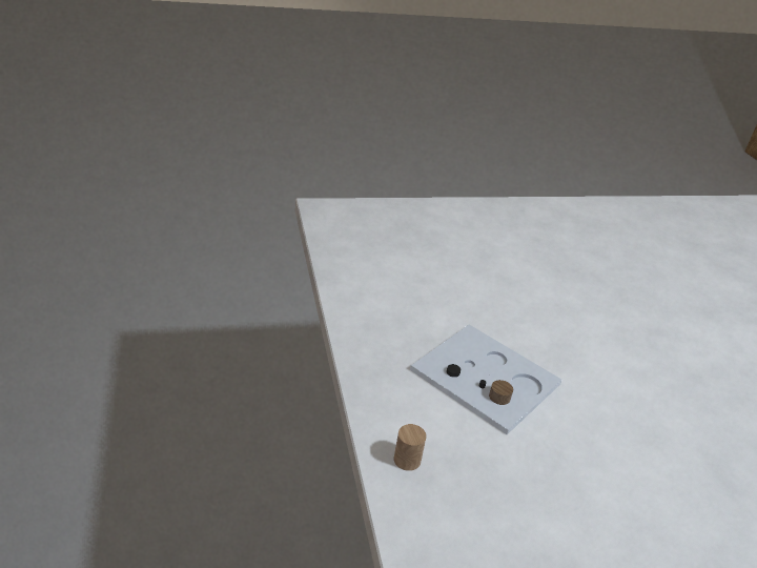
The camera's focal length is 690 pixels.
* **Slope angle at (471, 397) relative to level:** 1 degree
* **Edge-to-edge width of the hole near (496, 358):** 1 inch
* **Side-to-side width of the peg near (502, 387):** 1 inch
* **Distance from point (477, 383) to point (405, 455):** 7 inches
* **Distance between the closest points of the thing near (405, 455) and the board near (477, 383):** 4 inches
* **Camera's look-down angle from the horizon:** 35 degrees
